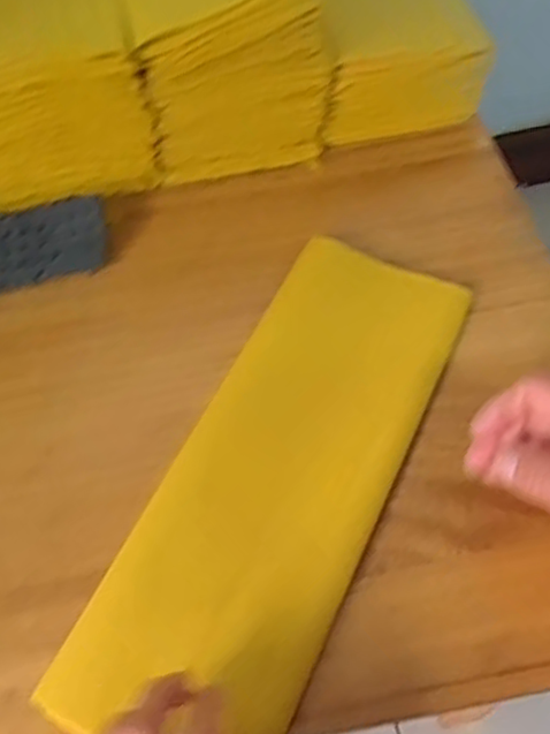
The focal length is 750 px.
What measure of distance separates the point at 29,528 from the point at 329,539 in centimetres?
16.6

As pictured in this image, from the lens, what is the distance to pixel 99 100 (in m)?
0.477

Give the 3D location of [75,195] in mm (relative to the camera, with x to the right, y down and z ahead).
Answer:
(-142, -122, 529)

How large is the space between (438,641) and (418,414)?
0.126 metres

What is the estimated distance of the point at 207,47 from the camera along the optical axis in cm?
46.5

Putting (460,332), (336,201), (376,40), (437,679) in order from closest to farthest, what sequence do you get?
(437,679) < (460,332) < (336,201) < (376,40)

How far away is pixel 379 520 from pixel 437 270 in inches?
6.99

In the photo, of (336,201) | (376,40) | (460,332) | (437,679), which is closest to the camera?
(437,679)

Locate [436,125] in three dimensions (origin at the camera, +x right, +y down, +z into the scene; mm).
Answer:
(120, -180, 557)

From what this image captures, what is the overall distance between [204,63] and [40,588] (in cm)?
32.8

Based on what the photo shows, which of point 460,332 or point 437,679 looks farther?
point 460,332

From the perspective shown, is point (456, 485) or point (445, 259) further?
point (445, 259)

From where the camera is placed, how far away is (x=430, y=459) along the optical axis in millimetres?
432

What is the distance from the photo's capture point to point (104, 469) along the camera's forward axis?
17.20 inches

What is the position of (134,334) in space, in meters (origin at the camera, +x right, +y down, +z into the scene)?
(-0.090, -0.021, 0.479)

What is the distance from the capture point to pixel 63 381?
0.464 meters

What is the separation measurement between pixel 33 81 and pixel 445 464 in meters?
0.336

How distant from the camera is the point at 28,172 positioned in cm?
50.9

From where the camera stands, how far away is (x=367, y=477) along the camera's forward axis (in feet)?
1.382

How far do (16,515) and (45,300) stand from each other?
147 millimetres

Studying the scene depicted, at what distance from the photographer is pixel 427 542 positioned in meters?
0.404

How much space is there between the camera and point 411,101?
1.806 ft
